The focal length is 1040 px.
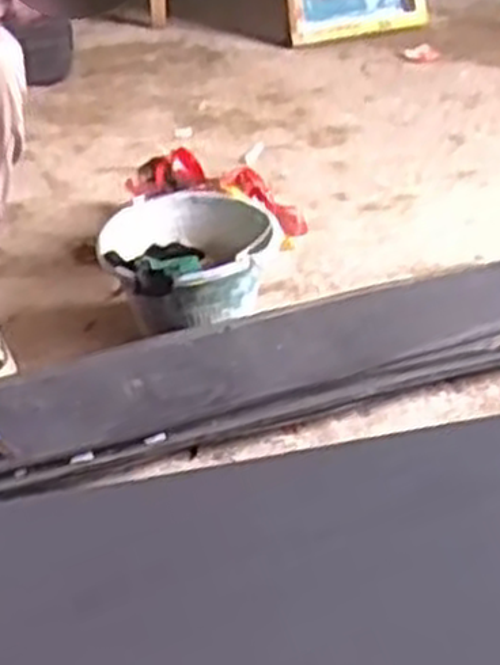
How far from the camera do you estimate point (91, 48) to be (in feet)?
7.659

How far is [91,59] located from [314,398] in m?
1.270

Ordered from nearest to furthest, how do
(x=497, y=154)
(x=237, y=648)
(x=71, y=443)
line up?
(x=237, y=648)
(x=71, y=443)
(x=497, y=154)

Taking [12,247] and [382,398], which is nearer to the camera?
[382,398]

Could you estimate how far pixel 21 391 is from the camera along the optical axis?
129.6 cm

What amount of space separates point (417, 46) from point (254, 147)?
0.597 m

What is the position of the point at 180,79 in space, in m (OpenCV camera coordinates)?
(-0.142, -0.515, 2.186)

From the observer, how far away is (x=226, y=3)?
2338 millimetres

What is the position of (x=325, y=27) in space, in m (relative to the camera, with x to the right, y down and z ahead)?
(0.160, -0.643, 2.270)

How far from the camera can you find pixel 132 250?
1489mm

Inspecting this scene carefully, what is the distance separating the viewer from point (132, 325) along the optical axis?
1460 millimetres

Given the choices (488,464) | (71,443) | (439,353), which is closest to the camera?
(488,464)

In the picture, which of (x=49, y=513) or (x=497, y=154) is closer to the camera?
(x=49, y=513)

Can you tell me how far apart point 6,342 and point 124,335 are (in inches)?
6.38

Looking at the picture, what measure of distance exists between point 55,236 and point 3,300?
5.77 inches

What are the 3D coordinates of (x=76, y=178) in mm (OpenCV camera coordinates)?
(-303, -268, 1863)

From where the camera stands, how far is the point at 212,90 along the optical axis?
2.138 metres

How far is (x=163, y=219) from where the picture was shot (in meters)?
1.502

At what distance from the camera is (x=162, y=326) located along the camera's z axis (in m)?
1.385

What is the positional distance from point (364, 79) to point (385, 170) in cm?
33.6

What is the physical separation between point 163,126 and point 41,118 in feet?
0.751

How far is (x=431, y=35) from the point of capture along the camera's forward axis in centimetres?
237.0

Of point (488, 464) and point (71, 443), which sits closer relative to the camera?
point (488, 464)
